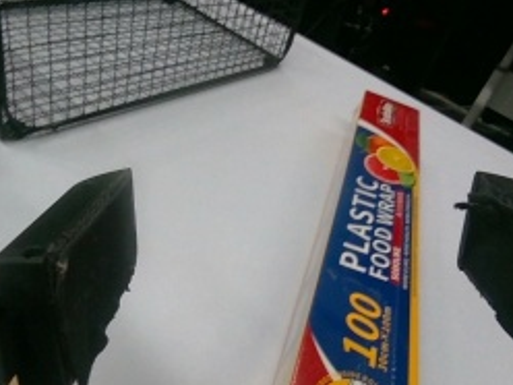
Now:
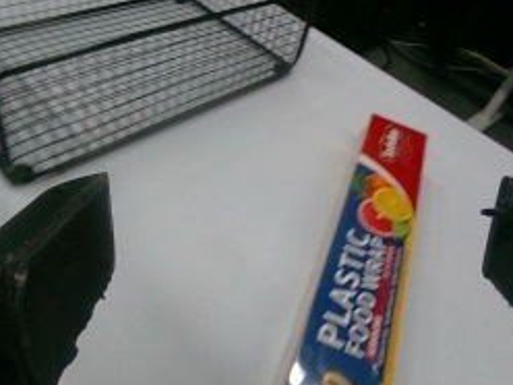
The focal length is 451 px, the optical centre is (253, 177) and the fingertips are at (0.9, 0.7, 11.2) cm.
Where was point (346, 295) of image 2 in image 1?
[362, 229]
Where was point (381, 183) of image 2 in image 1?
[383, 142]
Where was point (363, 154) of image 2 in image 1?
[361, 119]
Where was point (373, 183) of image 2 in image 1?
[375, 142]
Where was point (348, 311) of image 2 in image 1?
[367, 242]
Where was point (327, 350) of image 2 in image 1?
[351, 273]
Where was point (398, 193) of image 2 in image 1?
[400, 151]
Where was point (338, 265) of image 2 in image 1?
[351, 204]
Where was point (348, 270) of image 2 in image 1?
[362, 208]
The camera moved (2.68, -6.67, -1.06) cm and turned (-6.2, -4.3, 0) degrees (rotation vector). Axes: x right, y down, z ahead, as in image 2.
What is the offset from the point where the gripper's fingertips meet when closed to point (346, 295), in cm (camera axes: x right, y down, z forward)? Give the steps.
In image 1: (362, 229)
Lens distortion: small
Corrected for the turn = (362, 229) rotated by (6.2, 4.3, 0) degrees = (398, 181)
Parallax in y = 181 - 295 = -114 px
Pixels from centre = 181 - 177 = 4 px
Depth = (focal length * move down - pixels from centre * move ahead) / parallax = (451 * (-6.67) - 4 * (-1.06)) / (-114) = (-3008.17 - (-4.24)) / (-114) = -3003.93 / (-114) = 26.4 cm
Right of the camera = (x - centre x) * depth / focal length = (346 - 253) * 26.4 / 451 = 5.4 cm
Down from the camera = (y - centre y) * depth / focal length = (295 - 177) * 26.4 / 451 = 6.9 cm
Offset = (right, down, depth) - fingertips = (5.4, 6.9, 26.4) - (0.9, 0.7, 11.2) = (4.5, 6.2, 15.2) cm
If I closed now, would that point be between the fingertips? no
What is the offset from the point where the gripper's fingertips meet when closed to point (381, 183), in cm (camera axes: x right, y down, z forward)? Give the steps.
In image 1: (383, 142)
Lens distortion: small
Corrected for the turn = (383, 142) rotated by (6.2, 4.3, 0) degrees = (423, 91)
Parallax in y = 91 - 183 = -92 px
Pixels from centre = 91 - 177 = -86 px
Depth = (focal length * move down - pixels from centre * move ahead) / parallax = (451 * (-6.67) - (-86) * (-1.06)) / (-92) = (-3008.17 - 91.16) / (-92) = -3099.33 / (-92) = 33.7 cm
Right of the camera = (x - centre x) * depth / focal length = (381 - 253) * 33.7 / 451 = 9.6 cm
Down from the camera = (y - centre y) * depth / focal length = (183 - 177) * 33.7 / 451 = 0.4 cm
Offset = (right, down, depth) - fingertips = (9.6, 0.4, 33.7) - (0.9, 0.7, 11.2) = (8.7, -0.3, 22.5) cm
If I closed now, would that point be between the fingertips? no
